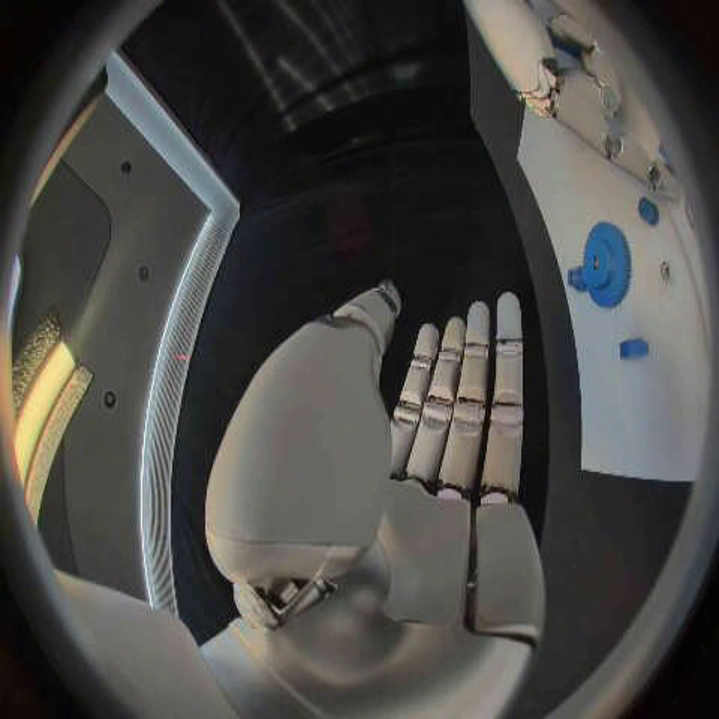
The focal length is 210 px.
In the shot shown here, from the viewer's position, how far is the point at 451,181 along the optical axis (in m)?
0.752

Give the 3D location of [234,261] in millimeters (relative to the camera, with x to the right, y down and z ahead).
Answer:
(-826, -511, 1108)

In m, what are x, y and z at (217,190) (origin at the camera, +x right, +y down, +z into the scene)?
(-1.121, -1.051, 1.136)

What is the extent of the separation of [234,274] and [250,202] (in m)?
0.698

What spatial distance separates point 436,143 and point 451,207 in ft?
1.744

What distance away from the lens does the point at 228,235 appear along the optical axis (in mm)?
1231

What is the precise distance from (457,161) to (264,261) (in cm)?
110.1

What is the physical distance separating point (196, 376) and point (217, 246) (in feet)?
2.545

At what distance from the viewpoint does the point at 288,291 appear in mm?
842

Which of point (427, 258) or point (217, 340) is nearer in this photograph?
point (427, 258)

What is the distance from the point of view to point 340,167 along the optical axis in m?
1.051

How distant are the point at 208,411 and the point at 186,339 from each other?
465 mm

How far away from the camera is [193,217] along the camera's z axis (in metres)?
0.989

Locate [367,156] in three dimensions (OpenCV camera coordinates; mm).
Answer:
(31, -990, 1006)

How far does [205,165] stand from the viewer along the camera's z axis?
0.984 m

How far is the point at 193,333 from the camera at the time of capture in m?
1.000

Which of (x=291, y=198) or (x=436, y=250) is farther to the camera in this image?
(x=291, y=198)

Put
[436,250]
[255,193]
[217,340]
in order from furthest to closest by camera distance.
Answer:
[255,193] → [217,340] → [436,250]

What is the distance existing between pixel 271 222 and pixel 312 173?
402 mm

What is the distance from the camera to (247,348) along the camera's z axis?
825mm

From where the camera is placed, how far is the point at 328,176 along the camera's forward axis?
1057 millimetres

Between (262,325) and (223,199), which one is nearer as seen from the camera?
(262,325)

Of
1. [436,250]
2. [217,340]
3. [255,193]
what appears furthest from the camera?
[255,193]
